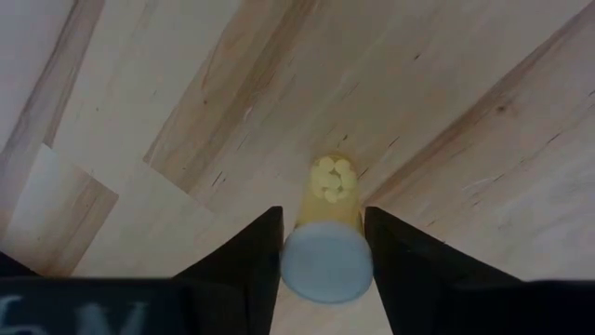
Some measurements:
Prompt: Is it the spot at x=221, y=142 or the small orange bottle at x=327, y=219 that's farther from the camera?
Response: the spot at x=221, y=142

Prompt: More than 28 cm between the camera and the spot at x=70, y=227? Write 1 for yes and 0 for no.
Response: 0

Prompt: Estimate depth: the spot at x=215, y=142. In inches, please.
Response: 5.5 in

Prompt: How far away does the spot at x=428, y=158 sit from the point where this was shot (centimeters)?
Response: 13.1 cm

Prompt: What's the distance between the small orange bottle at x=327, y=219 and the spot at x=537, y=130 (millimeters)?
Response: 98 mm

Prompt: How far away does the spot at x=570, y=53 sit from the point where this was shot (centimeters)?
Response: 10.6 cm

